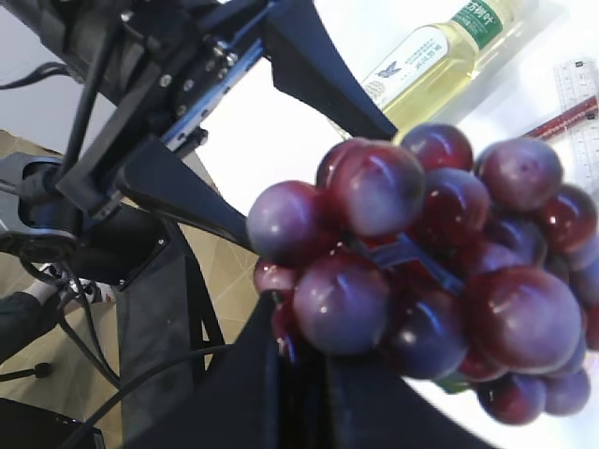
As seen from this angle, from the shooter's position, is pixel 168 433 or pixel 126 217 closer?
pixel 168 433

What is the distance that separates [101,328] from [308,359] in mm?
1921

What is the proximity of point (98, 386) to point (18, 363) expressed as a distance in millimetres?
583

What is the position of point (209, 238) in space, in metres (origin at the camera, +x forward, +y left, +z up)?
(1.623, 0.326, -0.115)

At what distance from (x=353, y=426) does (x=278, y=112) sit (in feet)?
1.770

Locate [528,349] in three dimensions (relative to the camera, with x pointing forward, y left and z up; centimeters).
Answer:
(8.2, -4.0, -2.5)

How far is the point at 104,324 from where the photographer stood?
1.785 metres

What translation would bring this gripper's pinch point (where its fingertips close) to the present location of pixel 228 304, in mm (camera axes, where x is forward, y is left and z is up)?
(1375, 235, -294)

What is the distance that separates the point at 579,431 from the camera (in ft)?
1.080

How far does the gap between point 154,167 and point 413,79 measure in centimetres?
30.4

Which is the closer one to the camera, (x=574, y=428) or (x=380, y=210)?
(x=380, y=210)

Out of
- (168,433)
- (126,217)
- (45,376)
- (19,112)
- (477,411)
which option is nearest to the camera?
(168,433)

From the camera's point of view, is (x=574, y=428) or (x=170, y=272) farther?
(x=170, y=272)

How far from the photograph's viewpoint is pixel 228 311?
1488 mm

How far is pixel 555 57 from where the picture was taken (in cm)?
41.9

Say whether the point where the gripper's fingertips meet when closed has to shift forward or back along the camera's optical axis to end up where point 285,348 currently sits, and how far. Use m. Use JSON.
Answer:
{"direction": "back", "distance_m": 0.033}

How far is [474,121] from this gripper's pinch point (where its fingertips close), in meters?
0.377

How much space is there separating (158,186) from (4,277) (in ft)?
8.411

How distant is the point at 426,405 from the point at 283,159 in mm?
494

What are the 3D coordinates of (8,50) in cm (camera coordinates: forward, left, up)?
(102.3, 64.7, 34.6)

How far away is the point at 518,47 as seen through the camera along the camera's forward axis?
0.440 metres

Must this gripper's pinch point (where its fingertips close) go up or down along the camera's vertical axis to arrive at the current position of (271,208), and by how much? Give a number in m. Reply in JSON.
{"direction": "up", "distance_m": 0.025}

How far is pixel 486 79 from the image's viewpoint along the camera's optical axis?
0.449 meters

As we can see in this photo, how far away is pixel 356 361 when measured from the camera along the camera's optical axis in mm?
83

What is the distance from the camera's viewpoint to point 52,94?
1.127 m

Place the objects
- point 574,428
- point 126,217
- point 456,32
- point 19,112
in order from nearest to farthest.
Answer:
point 574,428 < point 456,32 < point 126,217 < point 19,112

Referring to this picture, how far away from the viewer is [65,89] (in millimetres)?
1121
